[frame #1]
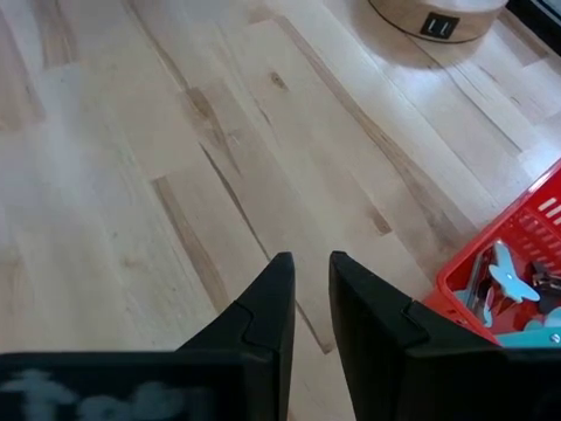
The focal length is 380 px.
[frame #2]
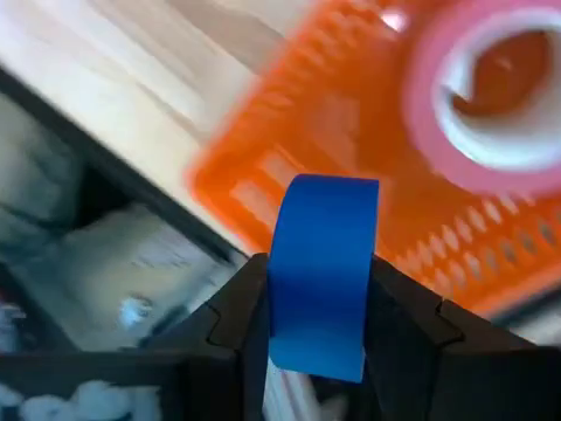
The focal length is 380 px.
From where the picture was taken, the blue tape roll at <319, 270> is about 0.089 m away.
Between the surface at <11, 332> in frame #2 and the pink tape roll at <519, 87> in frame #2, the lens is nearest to the pink tape roll at <519, 87> in frame #2.
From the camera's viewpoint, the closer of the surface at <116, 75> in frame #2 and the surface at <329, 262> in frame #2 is the surface at <329, 262> in frame #2.
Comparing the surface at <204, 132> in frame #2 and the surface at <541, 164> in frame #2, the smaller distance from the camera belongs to the surface at <541, 164> in frame #2.
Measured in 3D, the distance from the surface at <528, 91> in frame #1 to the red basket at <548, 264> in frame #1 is 0.169 m.
